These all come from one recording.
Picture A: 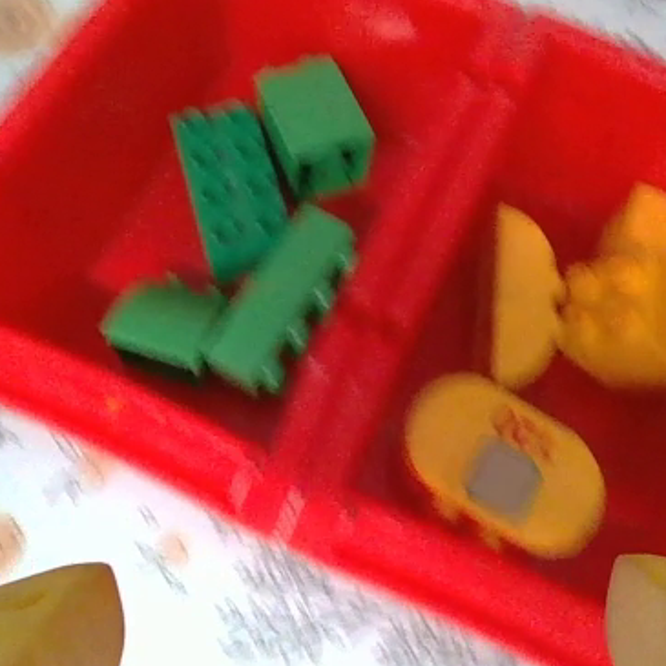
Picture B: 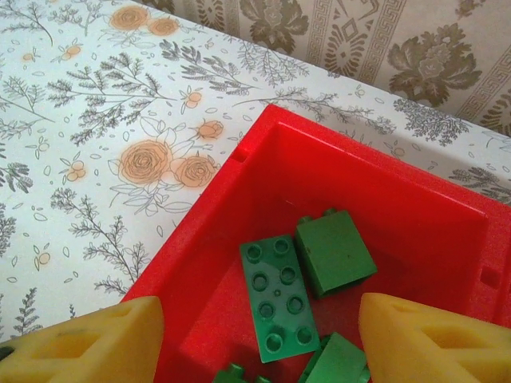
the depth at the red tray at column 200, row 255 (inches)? 5.5
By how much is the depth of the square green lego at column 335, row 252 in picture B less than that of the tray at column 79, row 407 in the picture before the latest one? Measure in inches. 1.9
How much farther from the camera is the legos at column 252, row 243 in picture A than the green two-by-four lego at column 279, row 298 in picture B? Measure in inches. 3.3
